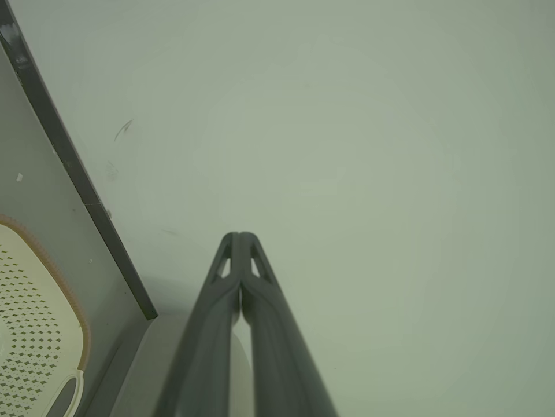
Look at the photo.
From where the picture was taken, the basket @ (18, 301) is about 37.0 cm away.
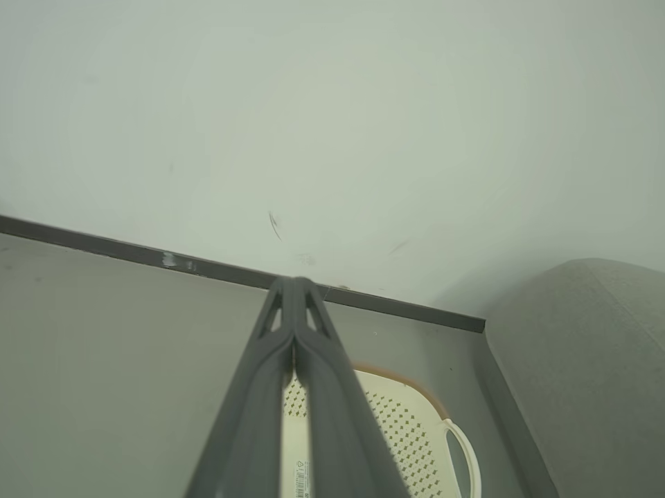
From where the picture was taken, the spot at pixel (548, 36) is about 46.1 cm away.
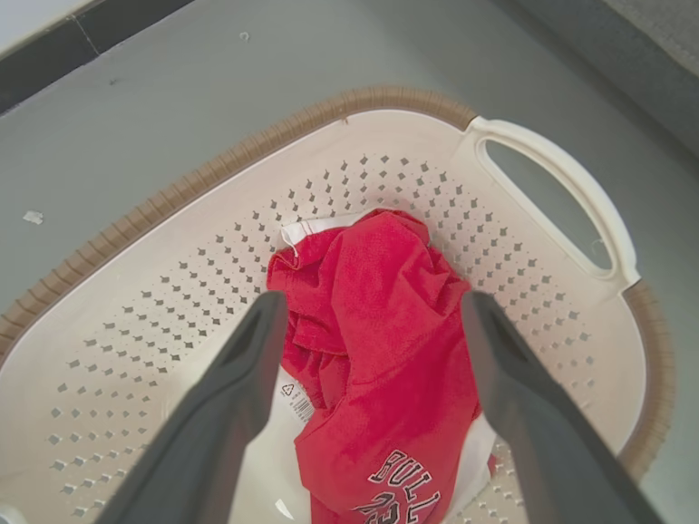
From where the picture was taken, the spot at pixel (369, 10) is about 46.1 cm away.
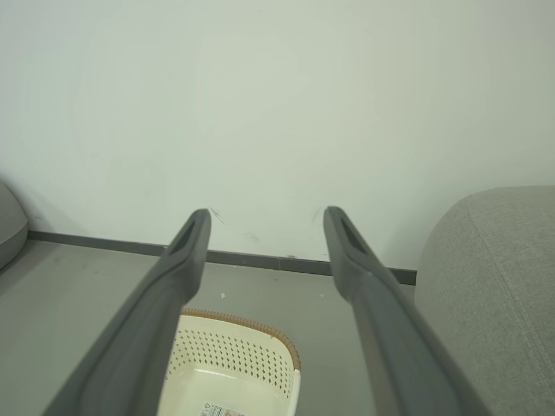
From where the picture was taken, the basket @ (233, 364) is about 53.9 cm away.
